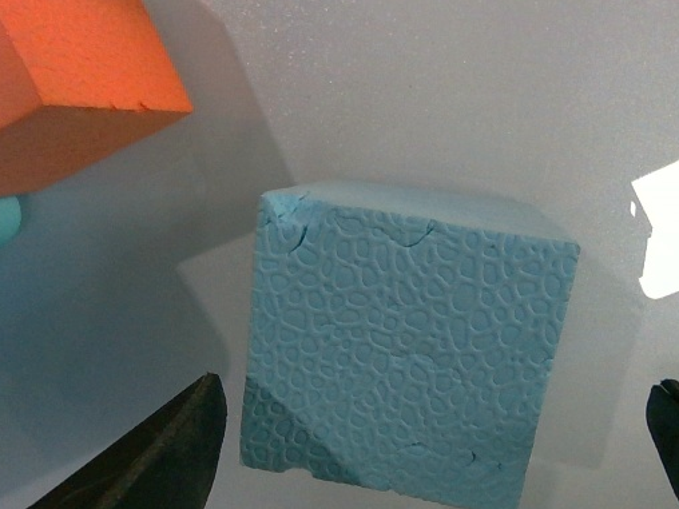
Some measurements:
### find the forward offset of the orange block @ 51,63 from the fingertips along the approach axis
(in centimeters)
3.7 centimeters

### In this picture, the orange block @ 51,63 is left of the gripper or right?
left

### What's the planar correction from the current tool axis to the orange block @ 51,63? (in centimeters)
7.6 centimeters to the left; 5.5 centimeters up

